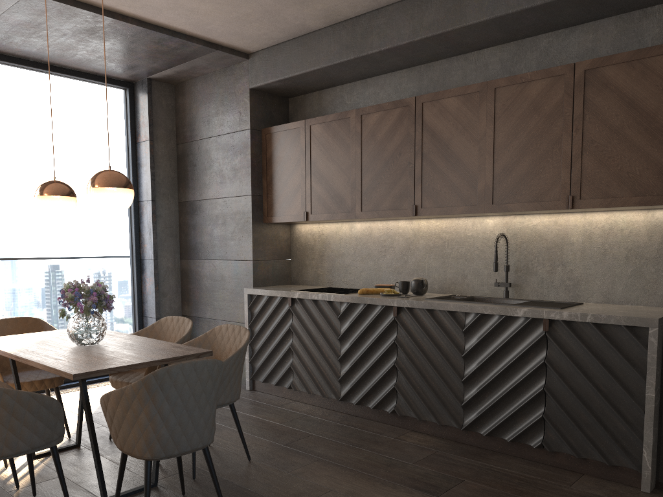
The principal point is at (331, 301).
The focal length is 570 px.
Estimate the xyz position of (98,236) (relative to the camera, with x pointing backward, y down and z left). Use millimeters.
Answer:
(-5705, -642, 2329)

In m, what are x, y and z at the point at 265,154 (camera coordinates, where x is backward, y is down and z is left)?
(-5.29, -1.35, 0.61)

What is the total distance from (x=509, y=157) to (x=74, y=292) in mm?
2814

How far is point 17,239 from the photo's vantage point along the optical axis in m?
5.15

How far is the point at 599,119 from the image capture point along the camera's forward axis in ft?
11.0

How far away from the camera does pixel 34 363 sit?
9.47 feet

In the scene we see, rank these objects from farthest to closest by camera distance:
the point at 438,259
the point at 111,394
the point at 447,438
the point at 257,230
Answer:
1. the point at 257,230
2. the point at 438,259
3. the point at 447,438
4. the point at 111,394

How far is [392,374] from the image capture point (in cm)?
423

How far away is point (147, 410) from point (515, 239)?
282 cm

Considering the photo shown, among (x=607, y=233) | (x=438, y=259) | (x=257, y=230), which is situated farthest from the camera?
(x=257, y=230)

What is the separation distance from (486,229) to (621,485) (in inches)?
76.2

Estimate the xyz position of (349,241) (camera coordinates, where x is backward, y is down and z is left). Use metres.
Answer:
(-5.14, -0.54, -0.17)

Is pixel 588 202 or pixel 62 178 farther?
pixel 62 178

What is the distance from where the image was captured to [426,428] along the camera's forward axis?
4064 millimetres

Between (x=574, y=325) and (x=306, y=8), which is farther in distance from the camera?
(x=306, y=8)

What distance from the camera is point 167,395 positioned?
8.19 ft

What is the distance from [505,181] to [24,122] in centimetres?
422

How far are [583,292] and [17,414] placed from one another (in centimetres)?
338

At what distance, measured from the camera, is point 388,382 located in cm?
426

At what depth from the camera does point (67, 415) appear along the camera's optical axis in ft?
15.0

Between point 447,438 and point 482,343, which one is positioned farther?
point 447,438

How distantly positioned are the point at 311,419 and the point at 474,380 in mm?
1344

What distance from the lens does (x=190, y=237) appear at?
19.5 ft
